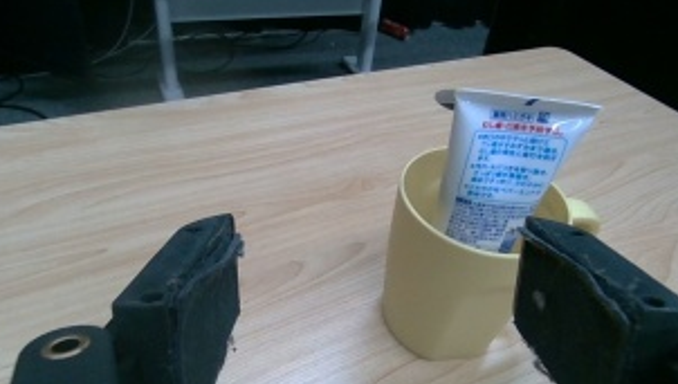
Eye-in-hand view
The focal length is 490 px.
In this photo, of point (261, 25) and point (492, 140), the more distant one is point (261, 25).
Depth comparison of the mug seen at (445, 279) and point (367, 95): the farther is point (367, 95).
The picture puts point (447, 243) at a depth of twenty-two centimetres.
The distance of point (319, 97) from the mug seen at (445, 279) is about thirty-one centimetres.
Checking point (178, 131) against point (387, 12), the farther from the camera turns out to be point (387, 12).
